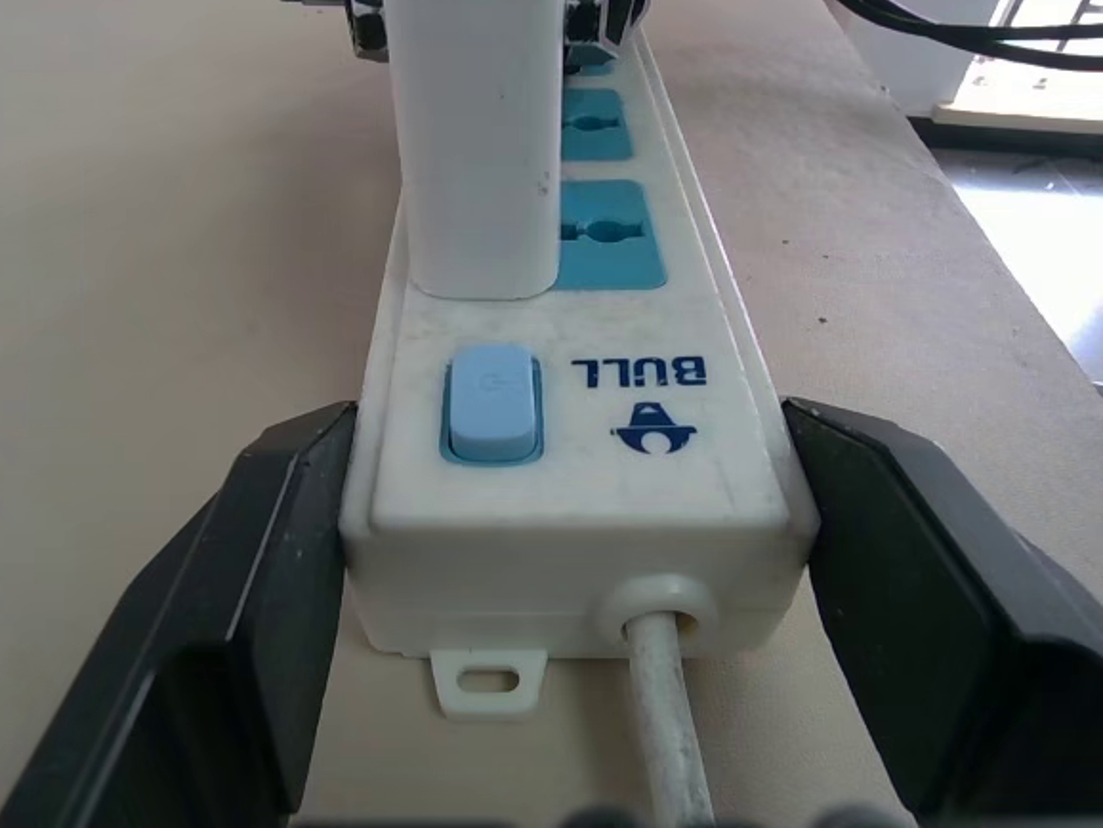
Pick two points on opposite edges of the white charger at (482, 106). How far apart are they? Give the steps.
Actual span ≈ 2.1 cm
Edges: (395, 106), (560, 106)
Apparent span = 560 − 395 = 165 px
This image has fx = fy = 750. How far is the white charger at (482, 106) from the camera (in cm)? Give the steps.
Distance = focal length × actual span ÷ apparent span = 750 × 2.1 ÷ 165 = 9.5 cm
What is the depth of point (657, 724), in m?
0.086
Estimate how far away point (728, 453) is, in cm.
9.1
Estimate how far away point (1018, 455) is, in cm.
13.6
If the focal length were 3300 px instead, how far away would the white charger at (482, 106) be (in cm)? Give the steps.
Distance = focal length × actual span ÷ apparent span = 3300 × 2.1 ÷ 165 = 42.0 cm
